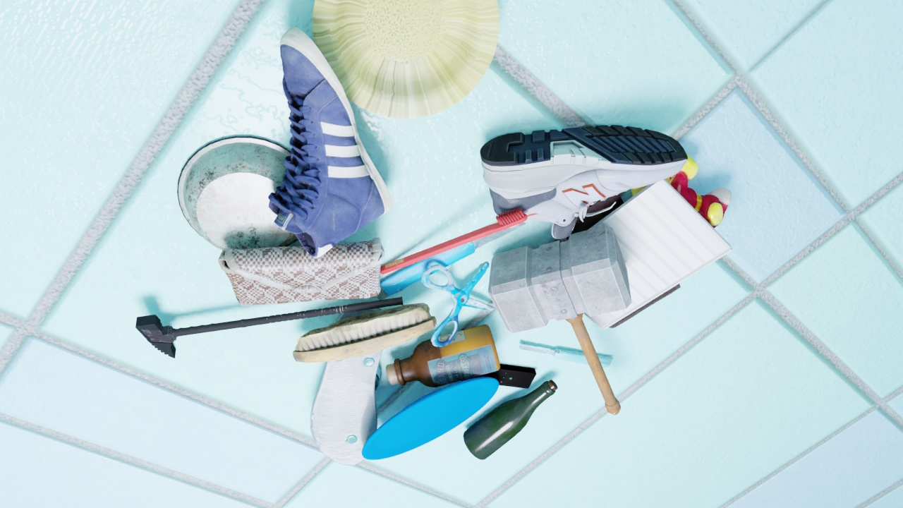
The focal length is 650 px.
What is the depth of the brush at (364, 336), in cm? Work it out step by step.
Opposite edges: (294, 350), (434, 318)
Physical span parallel to the image plane ≈ 18.8 cm
Apparent span = √((434 − 294)² + (350 − 318)²) = 144 px
Distance = focal length × physical span / apparent span = 650 × 18.8 / 144 = 84.9 cm
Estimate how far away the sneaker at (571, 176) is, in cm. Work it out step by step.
Opposite edges: (483, 174), (687, 157)
Physical span parallel to the image plane ≈ 24.7 cm
Apparent span = √((687 − 483)² + (174 − 157)²) = 205 px
Distance = focal length × physical span / apparent span = 650 × 24.7 / 205 = 78.3 cm
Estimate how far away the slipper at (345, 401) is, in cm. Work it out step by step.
Opposite edges: (348, 357), (341, 464)
Physical span parallel to the image plane ≈ 15.4 cm
Apparent span = √((348 − 341)² + (464 − 357)²) = 107 px
Distance = focal length × physical span / apparent span = 650 × 15.4 / 107 = 93.6 cm
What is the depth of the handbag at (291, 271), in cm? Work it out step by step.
Opposite edges: (219, 265), (383, 254)
Physical span parallel to the image plane ≈ 19.8 cm
Apparent span = √((383 − 219)² + (265 − 254)²) = 164 px
Distance = focal length × physical span / apparent span = 650 × 19.8 / 164 = 78.5 cm
